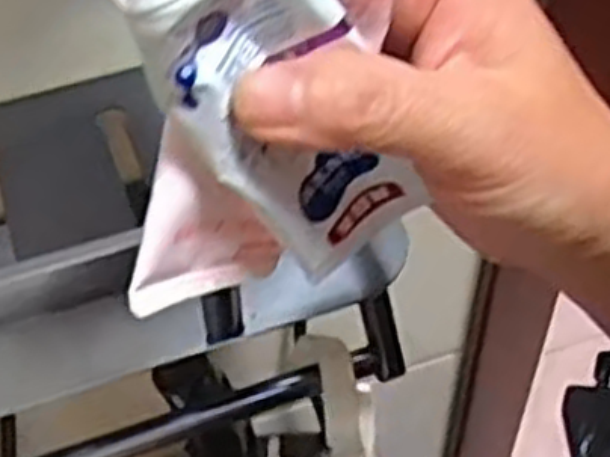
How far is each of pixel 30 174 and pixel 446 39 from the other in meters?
0.217

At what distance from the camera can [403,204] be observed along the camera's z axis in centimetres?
28.8

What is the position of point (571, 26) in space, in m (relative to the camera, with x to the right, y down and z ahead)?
(0.161, -0.123, 0.637)

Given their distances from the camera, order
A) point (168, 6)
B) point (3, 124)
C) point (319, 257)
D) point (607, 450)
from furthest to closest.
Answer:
point (3, 124) → point (607, 450) → point (319, 257) → point (168, 6)

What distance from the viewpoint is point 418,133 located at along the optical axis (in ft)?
0.768

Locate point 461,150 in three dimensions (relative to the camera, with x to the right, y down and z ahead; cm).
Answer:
(3.5, -1.8, 23.9)

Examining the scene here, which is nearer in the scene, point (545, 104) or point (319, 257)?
point (545, 104)

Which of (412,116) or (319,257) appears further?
(319,257)

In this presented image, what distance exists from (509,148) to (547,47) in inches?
1.46

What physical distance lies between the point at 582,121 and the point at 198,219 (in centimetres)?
9.9

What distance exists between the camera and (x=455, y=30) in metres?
0.253

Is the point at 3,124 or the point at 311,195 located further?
the point at 3,124

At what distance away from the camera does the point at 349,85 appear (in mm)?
229

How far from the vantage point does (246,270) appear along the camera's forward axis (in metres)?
0.287

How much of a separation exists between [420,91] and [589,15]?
0.429m

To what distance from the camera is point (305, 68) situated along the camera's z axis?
0.757ft

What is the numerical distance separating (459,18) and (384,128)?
0.135 ft

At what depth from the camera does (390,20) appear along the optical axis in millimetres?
254

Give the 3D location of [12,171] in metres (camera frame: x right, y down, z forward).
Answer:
(-0.116, -0.023, 0.414)

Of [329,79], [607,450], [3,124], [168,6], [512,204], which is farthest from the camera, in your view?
[3,124]

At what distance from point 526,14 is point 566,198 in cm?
4.7

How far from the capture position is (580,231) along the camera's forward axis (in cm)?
26.5

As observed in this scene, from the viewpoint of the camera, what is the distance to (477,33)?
0.834 feet
